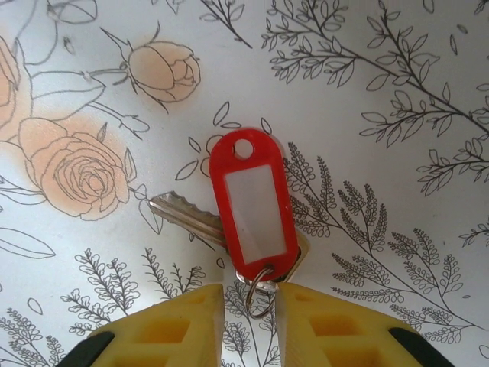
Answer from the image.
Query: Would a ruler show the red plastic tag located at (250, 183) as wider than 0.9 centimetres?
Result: yes
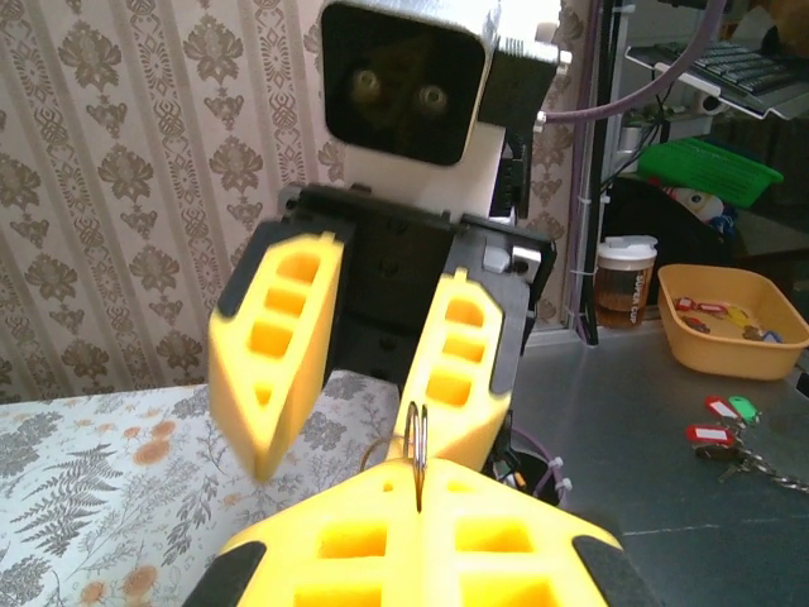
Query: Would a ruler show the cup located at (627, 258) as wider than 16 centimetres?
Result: no
